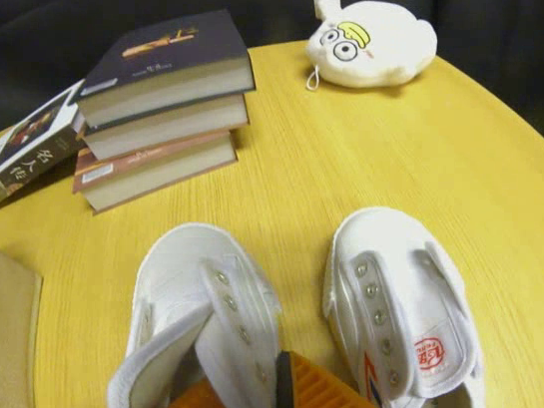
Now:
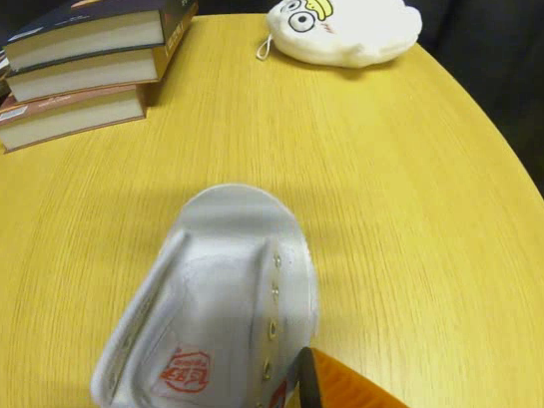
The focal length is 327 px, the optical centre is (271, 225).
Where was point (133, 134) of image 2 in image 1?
[234, 177]
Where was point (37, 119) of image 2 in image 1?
[130, 175]
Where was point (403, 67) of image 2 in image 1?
[430, 77]
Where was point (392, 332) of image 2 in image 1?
[513, 296]
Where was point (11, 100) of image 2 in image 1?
[87, 159]
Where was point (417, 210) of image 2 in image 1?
[495, 201]
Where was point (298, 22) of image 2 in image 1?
[342, 52]
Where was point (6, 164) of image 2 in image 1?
[102, 224]
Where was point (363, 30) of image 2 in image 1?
[397, 52]
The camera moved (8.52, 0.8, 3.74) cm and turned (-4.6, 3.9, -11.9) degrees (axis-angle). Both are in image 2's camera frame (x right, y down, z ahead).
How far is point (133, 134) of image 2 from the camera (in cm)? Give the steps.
Match in image 1: (234, 177)
Lens distortion: too large to triangulate
Depth: about 28.0 cm
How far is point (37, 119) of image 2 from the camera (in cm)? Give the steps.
Match in image 1: (130, 175)
Lens distortion: too large to triangulate
Depth: about 24.9 cm
